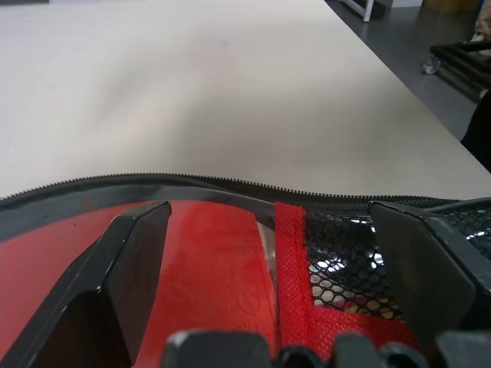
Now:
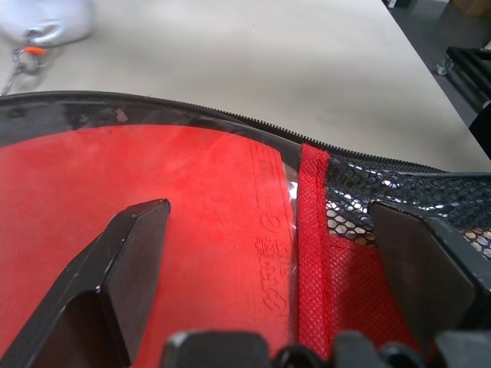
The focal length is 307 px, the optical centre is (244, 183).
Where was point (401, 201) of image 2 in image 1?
hidden
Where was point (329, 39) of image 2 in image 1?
[298, 75]
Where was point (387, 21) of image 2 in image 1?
[355, 45]
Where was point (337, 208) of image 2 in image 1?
[321, 271]
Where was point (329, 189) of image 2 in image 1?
[310, 250]
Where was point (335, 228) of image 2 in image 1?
[321, 296]
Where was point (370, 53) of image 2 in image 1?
[342, 80]
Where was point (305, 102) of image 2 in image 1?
[281, 147]
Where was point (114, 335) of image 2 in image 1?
on the gripper
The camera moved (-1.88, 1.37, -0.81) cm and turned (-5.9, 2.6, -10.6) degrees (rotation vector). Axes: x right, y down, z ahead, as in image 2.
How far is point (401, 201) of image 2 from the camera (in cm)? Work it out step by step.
In image 1: hidden, so can't triangulate
Estimated depth ≈ 11.9 cm
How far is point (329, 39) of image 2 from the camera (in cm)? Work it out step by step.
In image 1: (298, 75)
Lens distortion: small
Corrected for the turn = (298, 75) rotated by (5.9, -2.6, 10.6) degrees = (308, 50)
Shift in x = 308 − 329 = -21 px
Pixels from centre = 308 − 244 = 64 px
Depth = (focal length × move right − pixels from centre × move ahead) / shift = (307 × (-1.88) − 64 × (-0.81)) / (-21) = (-577.16 − (-51.84)) / (-21) = -525.32 / (-21) = 25.0 cm
